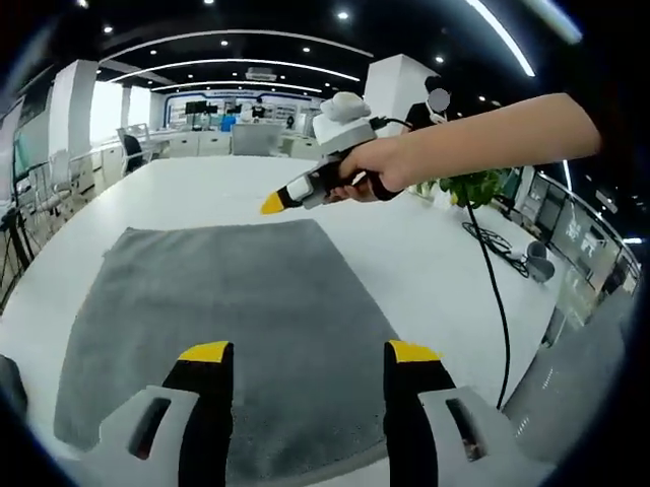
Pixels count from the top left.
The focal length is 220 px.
range the white table @ <427, 254> to the spot at <426, 98> - 3743 millimetres
nearest pick (the spot at <426, 98>, the white table @ <427, 254>) - the white table @ <427, 254>
farthest of the spot at <458, 283> and the grey towel @ <223, 315> - the spot at <458, 283>
viewer distance to the spot at <207, 88> - 4429 millimetres
